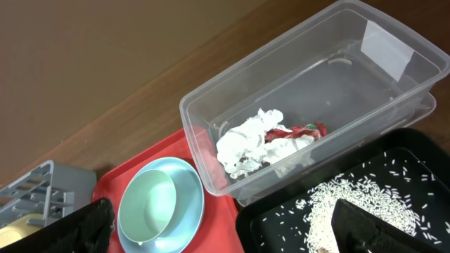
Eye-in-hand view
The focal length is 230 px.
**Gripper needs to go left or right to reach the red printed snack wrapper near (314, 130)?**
right

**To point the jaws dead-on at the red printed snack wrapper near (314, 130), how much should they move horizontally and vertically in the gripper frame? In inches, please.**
right by 5.4; down by 3.1

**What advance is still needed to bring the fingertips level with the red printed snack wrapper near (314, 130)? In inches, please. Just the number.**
9.5

